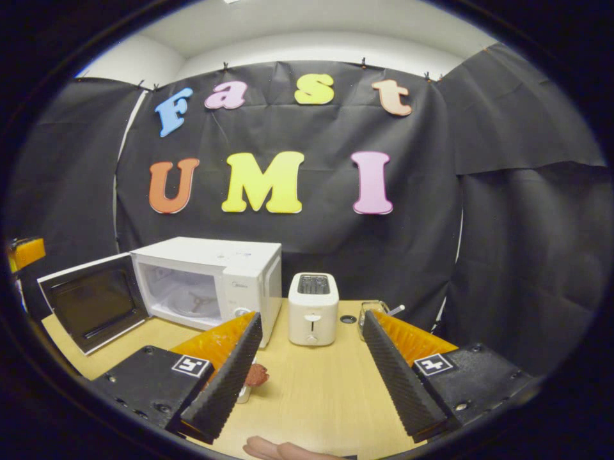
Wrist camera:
Does the surface at x=401, y=93 fall at a range of less than 22 inches from the camera? Return a boolean. Answer: False
Does the surface at x=322, y=302 fall at a range of less than 10 inches from the camera? Return a boolean. Answer: False
Does the white toaster at x=313, y=309 fall at a range of less than 10 inches from the camera? Return a boolean. Answer: False
Does the surface at x=432, y=223 fall at a range of less than 70 inches from the camera? Return a boolean. Answer: True
Does the surface at x=145, y=287 fall at a range of less than 40 inches from the camera? Return a boolean. Answer: True
Does the surface at x=460, y=209 fall at a range of less than 51 inches from the camera? Return a boolean. Answer: True
